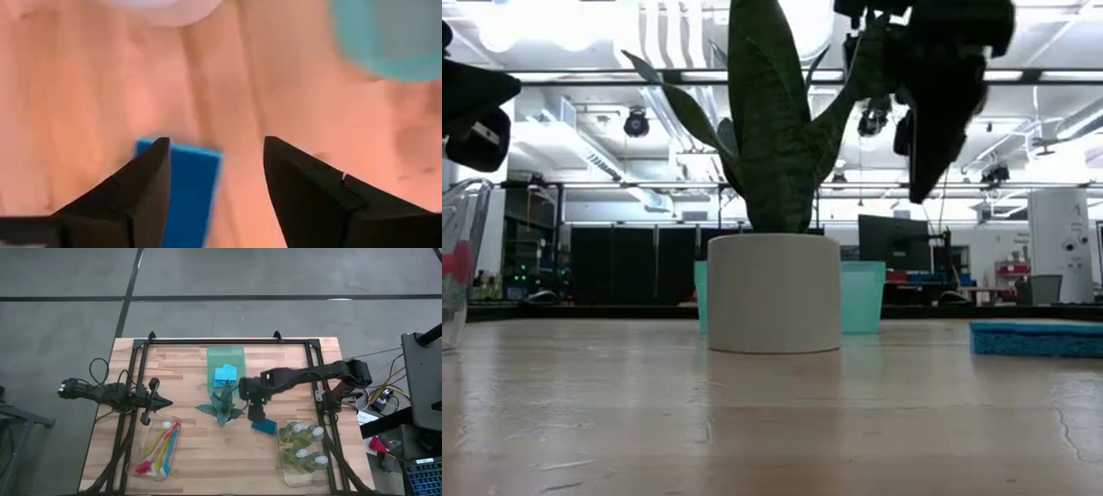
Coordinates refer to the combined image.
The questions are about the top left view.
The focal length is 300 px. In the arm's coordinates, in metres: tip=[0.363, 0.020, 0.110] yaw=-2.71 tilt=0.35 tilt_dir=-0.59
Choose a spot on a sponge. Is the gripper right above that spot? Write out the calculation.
Sponge: at (186, 206)
Where the gripper would land: (238, 116)
Error right in the image ≈ -0.037 m
Error up in the image ≈ -0.066 m
Image right, in the arm's axes = (cos(yaw), sin(yaw)) = (cos(-2.71), sin(-2.71)) = (-0.908, -0.418)
Image up, in the arm's axes = (-sin(yaw), cos(yaw)) = (0.418, -0.908)
Move = error right * image right + error up * image up = -0.037 * (-0.908, -0.418) + (-0.066) * (0.418, -0.908) = (0.006, 0.075) m
New position = tip + move = (0.363, 0.020) + (0.006, 0.075) = (0.369, 0.095) m
Length of the move = sqrt(0.006^2 + 0.075^2) = 0.075 m
Lined up (within 0.02 m)? 0.075 >= 0.02, so no
